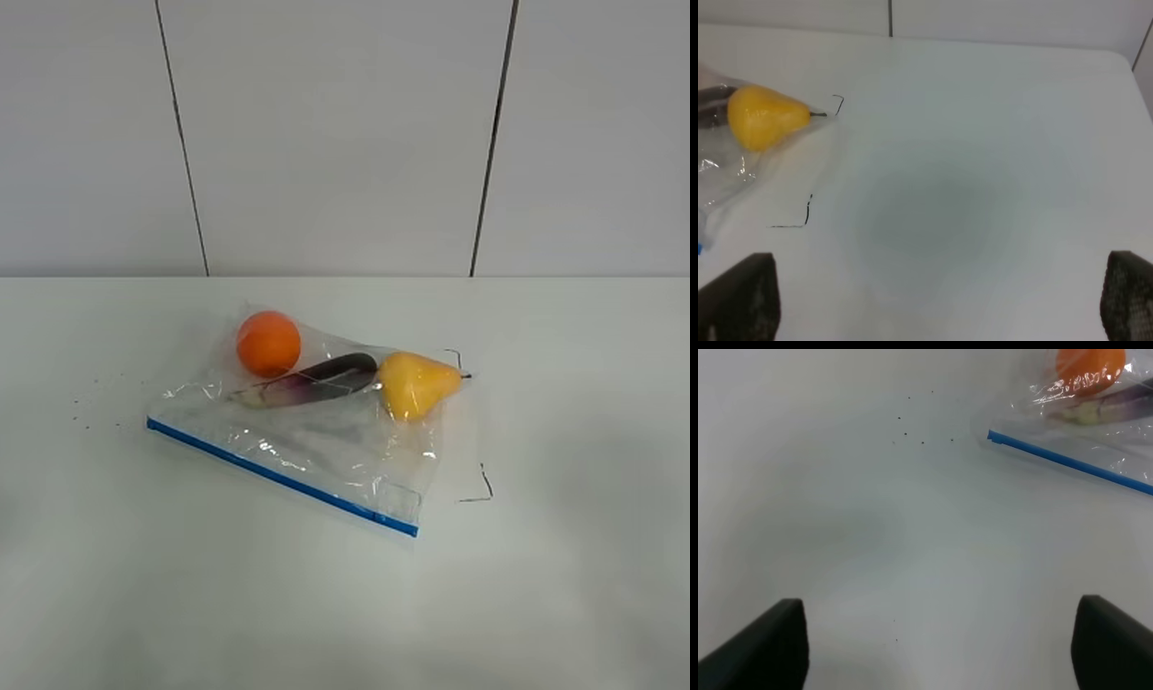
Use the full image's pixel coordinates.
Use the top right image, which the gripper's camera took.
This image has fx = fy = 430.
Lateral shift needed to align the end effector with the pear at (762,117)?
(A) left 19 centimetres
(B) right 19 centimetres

(A) left 19 centimetres

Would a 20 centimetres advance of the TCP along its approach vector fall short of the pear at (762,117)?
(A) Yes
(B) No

(A) Yes

